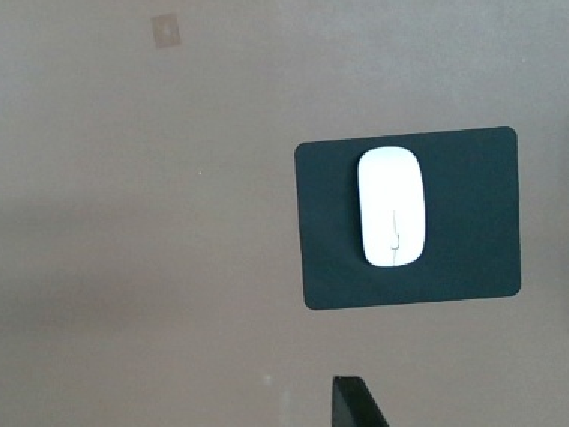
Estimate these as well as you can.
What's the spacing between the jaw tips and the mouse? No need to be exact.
The gap is 16 inches.

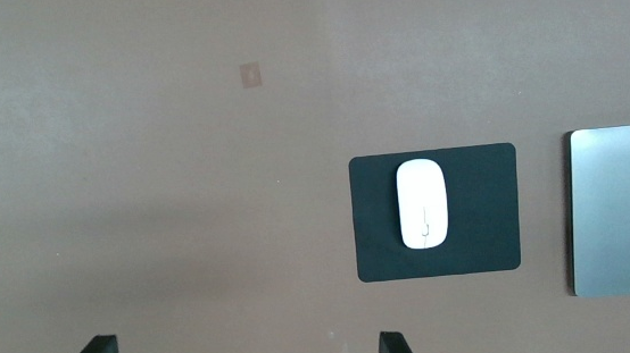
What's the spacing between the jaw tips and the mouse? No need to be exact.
The gap is 17 inches.

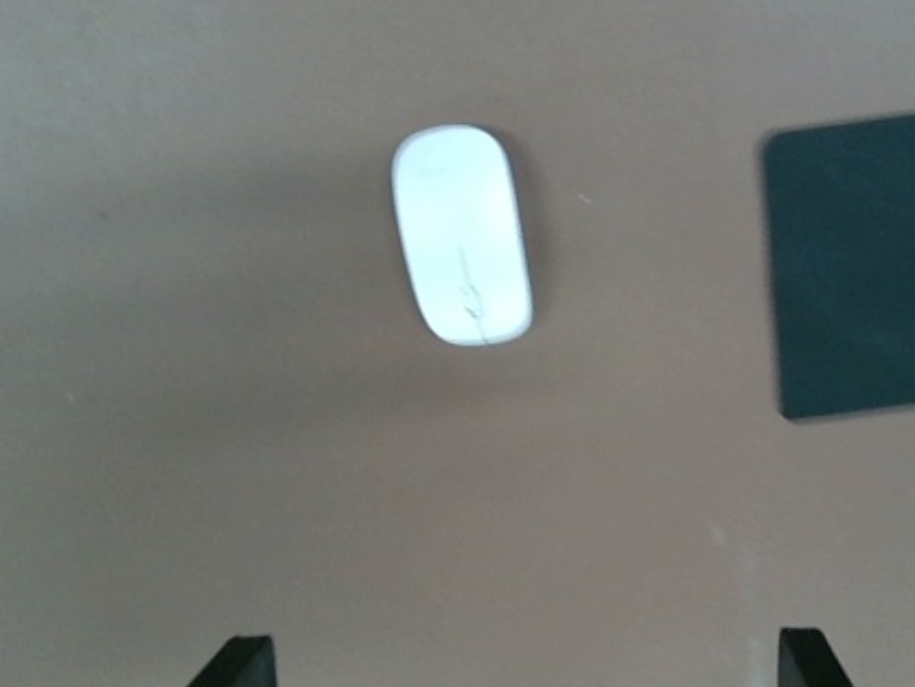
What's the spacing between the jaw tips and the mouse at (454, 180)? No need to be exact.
The gap is 12 inches.

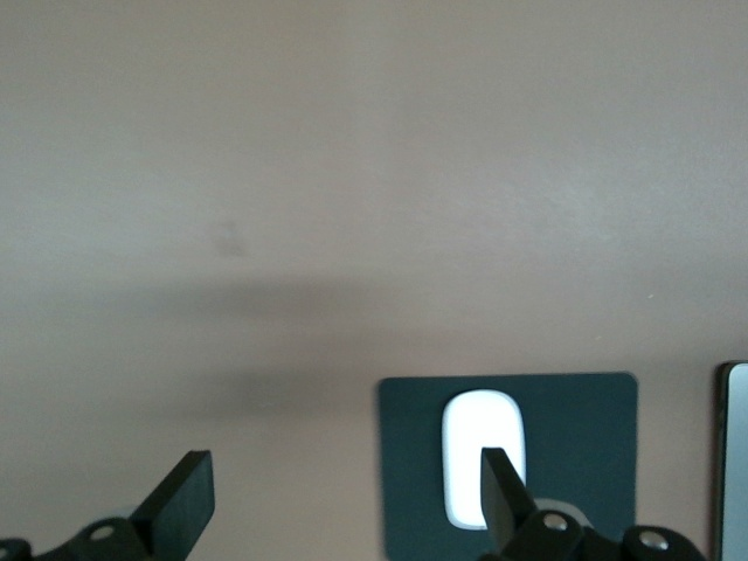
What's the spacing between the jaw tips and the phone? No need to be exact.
The gap is 15 inches.

